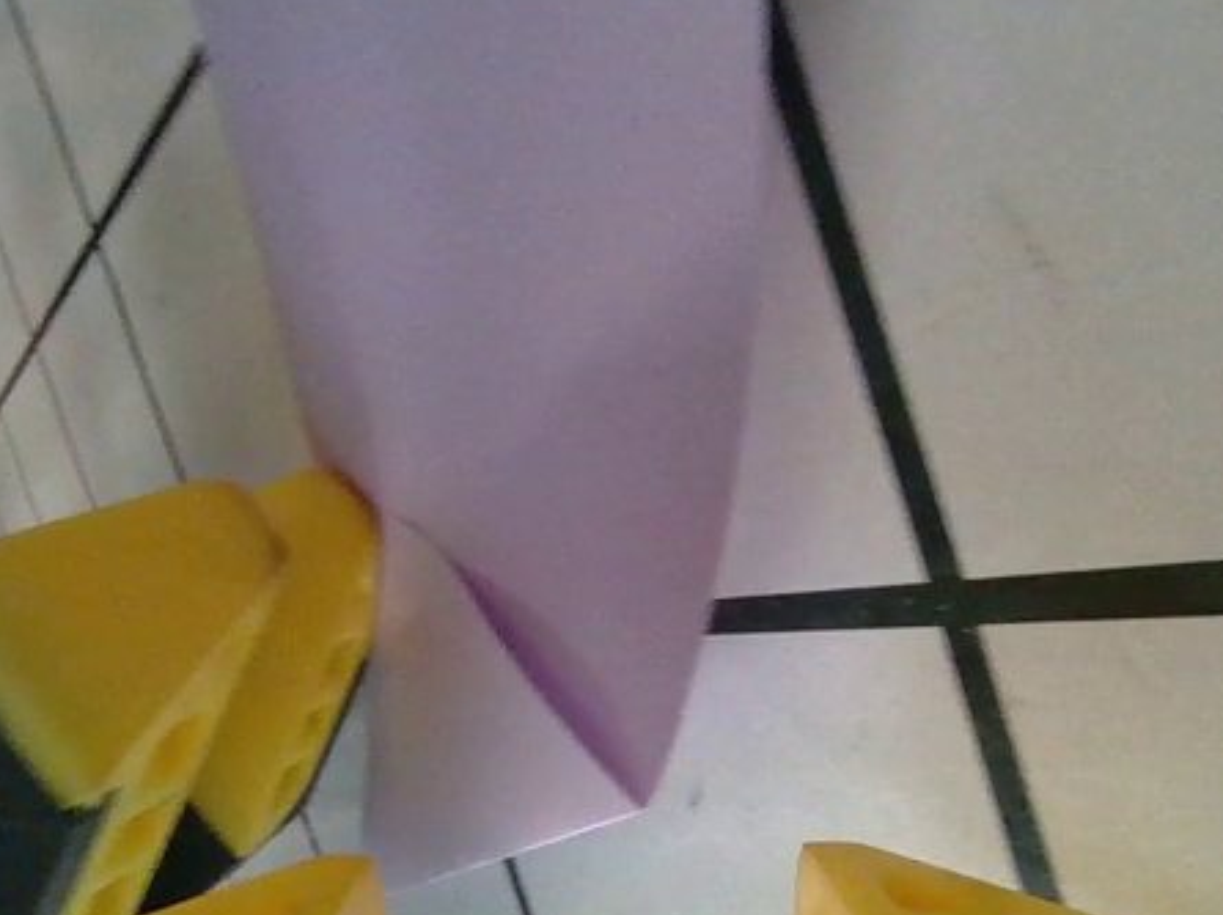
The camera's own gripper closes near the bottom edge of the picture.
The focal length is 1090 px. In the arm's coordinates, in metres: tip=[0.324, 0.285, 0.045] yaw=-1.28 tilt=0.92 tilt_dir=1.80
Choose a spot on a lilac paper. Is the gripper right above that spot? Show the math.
Lilac paper: pixel (485, 42)
Spot straight below the gripper: (825, 765)
Offset right in the picture ≈ -0.049 m
Offset up in the picture ≈ 0.068 m
Picture right, in the arm's axes = (cos(yaw), sin(yaw)) = (cos(-1.28), sin(-1.28)) = (0.287, -0.958)
Picture up, in the arm's axes = (-sin(yaw), cos(yaw)) = (0.958, 0.287)
Move = offset right * picture right + offset up * picture up = -0.049 * (0.287, -0.958) + 0.068 * (0.958, 0.287) = (0.051, 0.066) m
Target = tip + move = (0.324, 0.285) + (0.051, 0.066) = (0.375, 0.351) m
Length of the move = sqrt(0.051^2 + 0.066^2) = 0.083 m
Lined up (within 0.02 m)? 0.083 >= 0.02, so no
